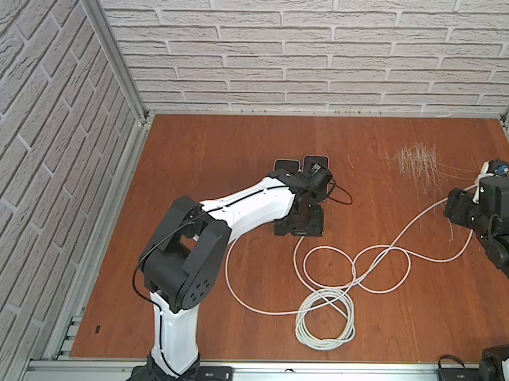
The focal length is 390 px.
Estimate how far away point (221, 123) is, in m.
1.22
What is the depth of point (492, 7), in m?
0.99
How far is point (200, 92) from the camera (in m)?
1.21
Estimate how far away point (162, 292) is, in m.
0.52
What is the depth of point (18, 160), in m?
0.73
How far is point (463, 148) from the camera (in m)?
1.16
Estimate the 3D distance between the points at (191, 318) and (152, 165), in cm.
62.7
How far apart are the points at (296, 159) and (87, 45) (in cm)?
61.4
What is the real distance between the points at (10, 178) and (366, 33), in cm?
86.7
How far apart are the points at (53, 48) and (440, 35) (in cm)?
94.2
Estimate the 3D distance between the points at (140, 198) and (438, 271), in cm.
78.3
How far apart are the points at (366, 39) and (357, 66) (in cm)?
9.1
